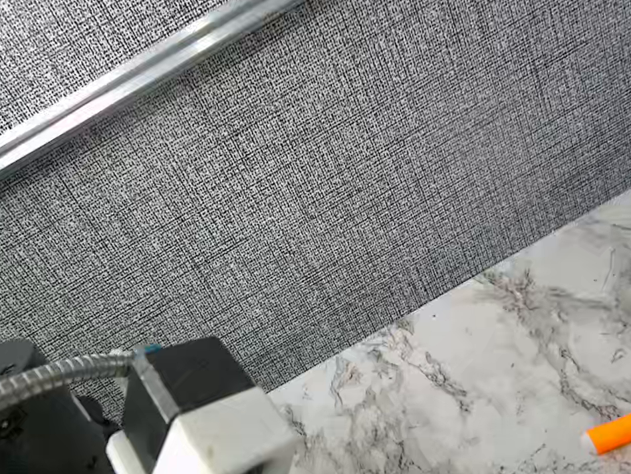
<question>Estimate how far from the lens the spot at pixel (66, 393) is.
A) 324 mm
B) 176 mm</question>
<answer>B)</answer>
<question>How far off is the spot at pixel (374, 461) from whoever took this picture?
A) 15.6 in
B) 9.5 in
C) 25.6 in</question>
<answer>A)</answer>
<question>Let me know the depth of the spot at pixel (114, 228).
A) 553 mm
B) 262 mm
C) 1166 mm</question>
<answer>A)</answer>
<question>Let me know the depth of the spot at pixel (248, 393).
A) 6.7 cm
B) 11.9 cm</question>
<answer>B)</answer>
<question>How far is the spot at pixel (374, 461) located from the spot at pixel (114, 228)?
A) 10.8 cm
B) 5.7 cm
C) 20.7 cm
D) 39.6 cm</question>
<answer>D)</answer>
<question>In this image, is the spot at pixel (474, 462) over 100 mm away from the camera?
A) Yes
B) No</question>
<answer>A)</answer>
